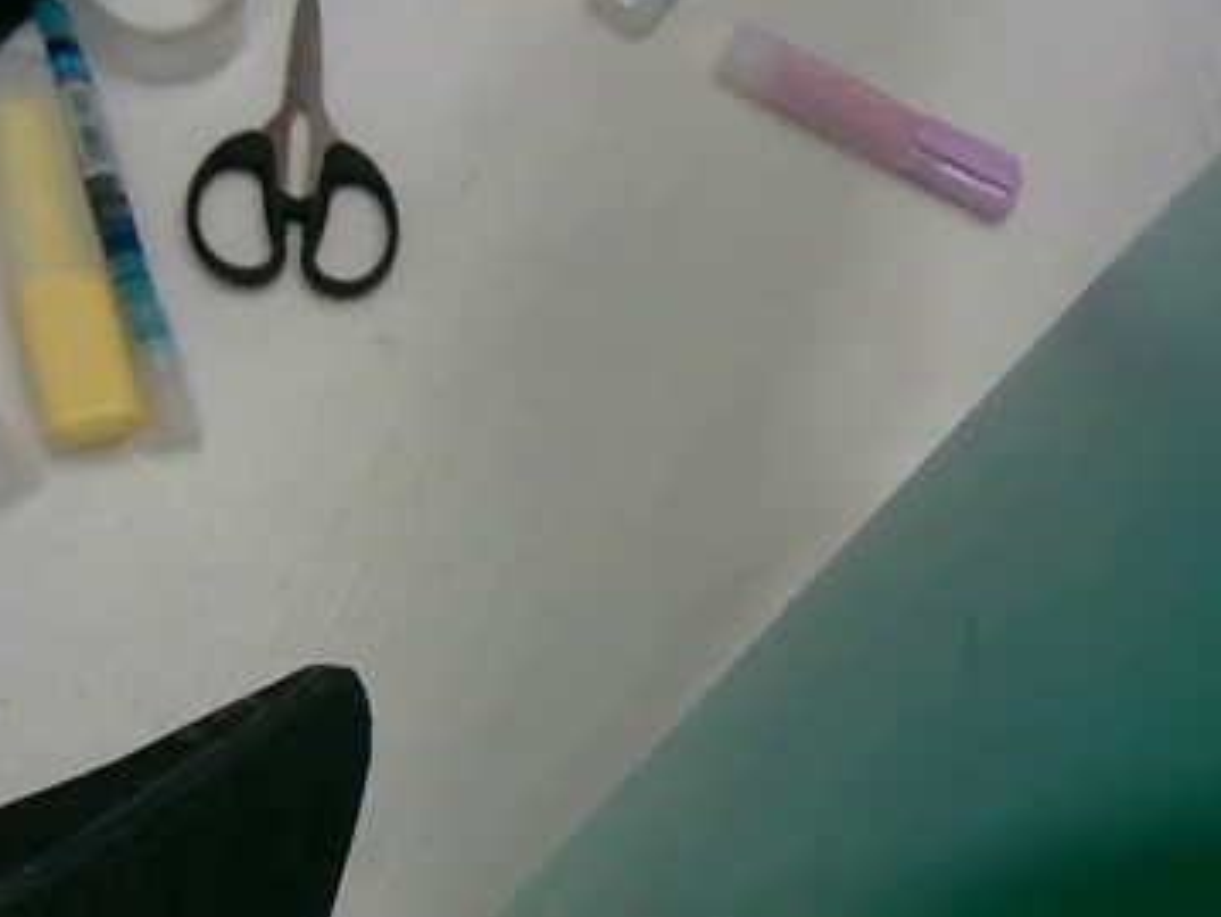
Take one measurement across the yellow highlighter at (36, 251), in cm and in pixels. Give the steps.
Actual size: about 2.4 cm
Edge pixels: (2, 261), (97, 236)
Size in the image = sqrt((97 - 2)^2 + (261 - 236)^2) = 98 px
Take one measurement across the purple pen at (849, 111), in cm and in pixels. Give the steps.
Actual size: about 11.4 cm
Edge pixels: (729, 51), (1018, 196)
Size in the image = sqrt((1018 - 729)^2 + (196 - 51)^2) = 323 px
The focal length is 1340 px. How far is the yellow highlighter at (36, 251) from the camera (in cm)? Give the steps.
Distance = focal length * actual size / size in the image = 1340 * 2.4 / 98 = 32.8 cm
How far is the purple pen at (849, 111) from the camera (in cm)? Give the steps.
Distance = focal length * actual size / size in the image = 1340 * 11.4 / 323 = 47.3 cm
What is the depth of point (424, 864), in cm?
34.1
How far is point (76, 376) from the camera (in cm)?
33.4
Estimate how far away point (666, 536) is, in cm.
39.7
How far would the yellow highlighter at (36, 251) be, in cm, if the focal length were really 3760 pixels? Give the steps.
Distance = focal length * actual size / size in the image = 3760 * 2.4 / 98 = 92.1 cm
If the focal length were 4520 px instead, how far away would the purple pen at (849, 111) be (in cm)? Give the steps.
Distance = focal length * actual size / size in the image = 4520 * 11.4 / 323 = 159.5 cm
